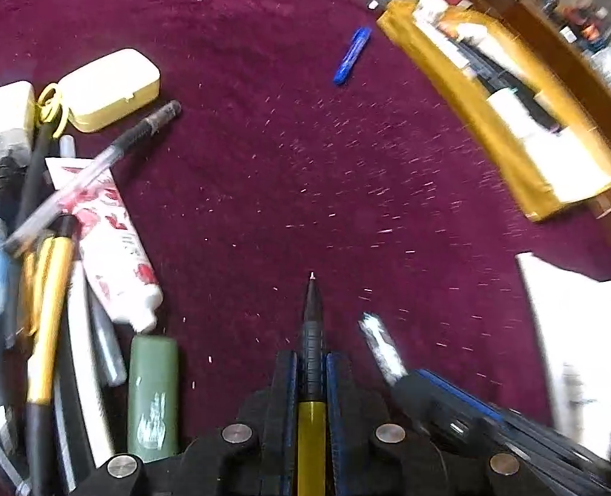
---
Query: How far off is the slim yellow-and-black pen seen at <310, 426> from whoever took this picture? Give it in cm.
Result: 10.3cm, roughly.
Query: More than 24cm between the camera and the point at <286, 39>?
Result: yes
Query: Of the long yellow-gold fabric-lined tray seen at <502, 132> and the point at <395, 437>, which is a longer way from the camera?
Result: The long yellow-gold fabric-lined tray seen at <502, 132>, it's more distant.
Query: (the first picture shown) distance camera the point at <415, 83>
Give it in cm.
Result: The camera is 35.2cm from the point at <415, 83>.
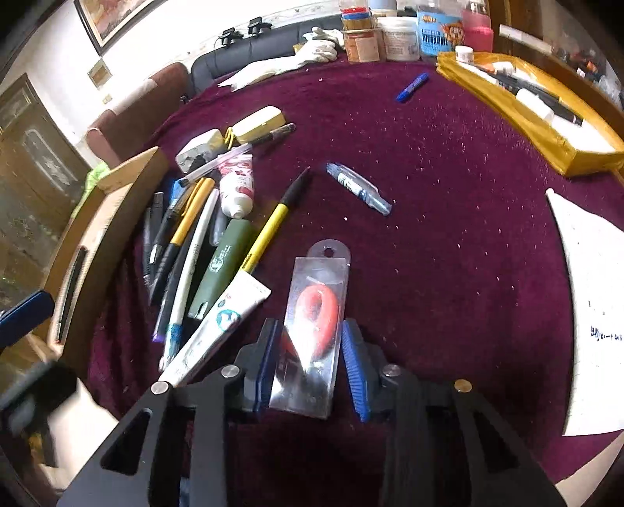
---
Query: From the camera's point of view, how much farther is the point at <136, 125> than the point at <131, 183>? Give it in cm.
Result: Around 68.6cm, I think.
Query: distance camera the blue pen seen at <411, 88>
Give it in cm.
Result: I'd estimate 24.9cm.
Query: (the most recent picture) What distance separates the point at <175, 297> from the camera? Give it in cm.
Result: It's roughly 14.6cm from the lens.
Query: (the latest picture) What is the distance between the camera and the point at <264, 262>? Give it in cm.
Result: Maybe 16.4cm.
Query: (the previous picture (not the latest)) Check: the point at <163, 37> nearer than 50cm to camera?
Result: yes
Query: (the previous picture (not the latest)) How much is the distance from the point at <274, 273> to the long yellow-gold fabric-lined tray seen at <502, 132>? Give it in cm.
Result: Best guess: 26.8cm.
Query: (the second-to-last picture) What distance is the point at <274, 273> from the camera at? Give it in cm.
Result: I'd estimate 19.2cm.
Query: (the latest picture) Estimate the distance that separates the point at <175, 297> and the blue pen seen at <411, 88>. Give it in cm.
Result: They're about 37.1cm apart.
